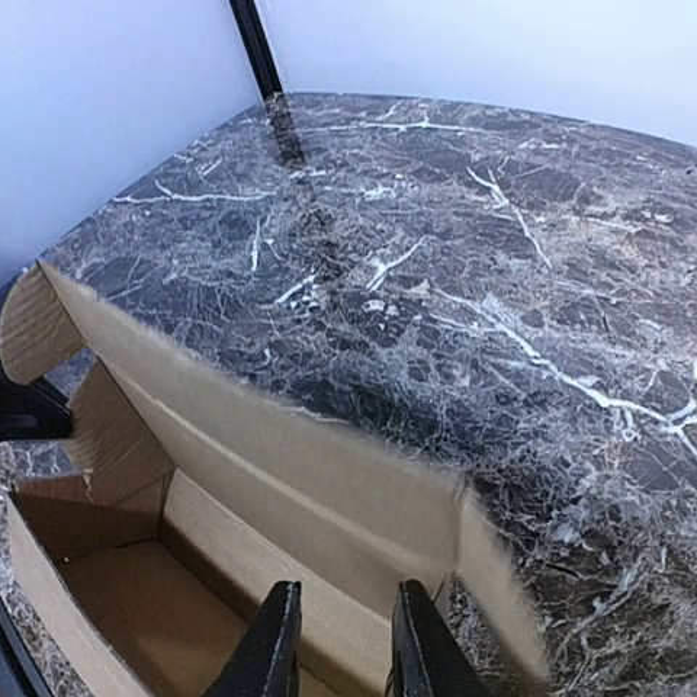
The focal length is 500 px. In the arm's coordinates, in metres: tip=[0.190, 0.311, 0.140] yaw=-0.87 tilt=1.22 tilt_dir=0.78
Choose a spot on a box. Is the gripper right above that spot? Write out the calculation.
Box: at (154, 609)
Going straight down, the gripper lands at: (413, 671)
Offset right in the image ~ -0.115 m
Offset up in the image ~ 0.022 m
Image right, in the arm's axes = (cos(yaw), sin(yaw)) = (cos(-0.87), sin(-0.87)) = (0.645, -0.764)
Image up, in the arm's axes = (-sin(yaw), cos(yaw)) = (0.764, 0.645)
Move = offset right * image right + offset up * image up = -0.115 * (0.645, -0.764) + 0.022 * (0.764, 0.645) = (-0.057, 0.102) m
Target = tip + move = (0.190, 0.311) + (-0.057, 0.102) = (0.133, 0.413) m
Distance to move = sqrt((-0.057)**2 + 0.102**2) = 0.117 m
Lined up (within 0.02 m)? 0.117 >= 0.02, so no
